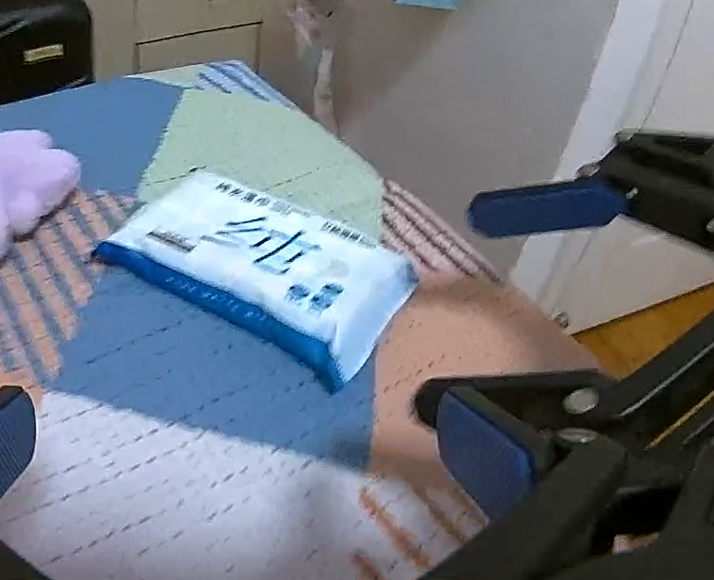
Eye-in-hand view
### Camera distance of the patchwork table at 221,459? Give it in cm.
23.9 cm

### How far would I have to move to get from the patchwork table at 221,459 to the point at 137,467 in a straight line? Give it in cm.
2.9 cm

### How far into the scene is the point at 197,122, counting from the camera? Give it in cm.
38.3 cm

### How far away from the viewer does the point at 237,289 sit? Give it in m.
0.269 m

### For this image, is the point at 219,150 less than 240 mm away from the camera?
No

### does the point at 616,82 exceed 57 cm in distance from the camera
Yes

